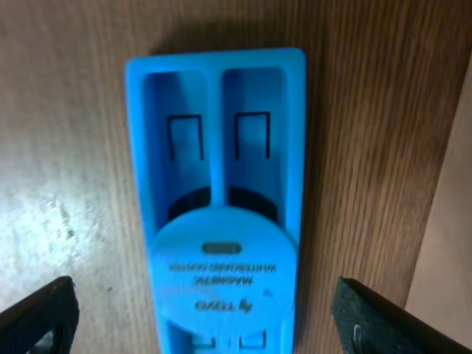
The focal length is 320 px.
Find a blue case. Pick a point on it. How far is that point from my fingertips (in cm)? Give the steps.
Where the fingertips would meet: pixel (206, 293), depth ≈ 9.5 cm
Blue case: pixel (215, 102), depth ≈ 9.7 cm
Ahead = object depth - fingertip depth = 9.7 - 9.5 = 0.2 cm
Right of the fingertips ≈ 0.3 cm
Down from the fingertips ≈ -5.7 cm
Straight-line distance = sqrt(ahead^2 + right^2 + down^2) = sqrt(0.2^2 + 0.3^2 + (-5.7)^2) = 5.7 cm
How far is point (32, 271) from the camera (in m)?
0.147
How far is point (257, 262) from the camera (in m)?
0.106
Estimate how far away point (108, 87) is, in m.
0.115
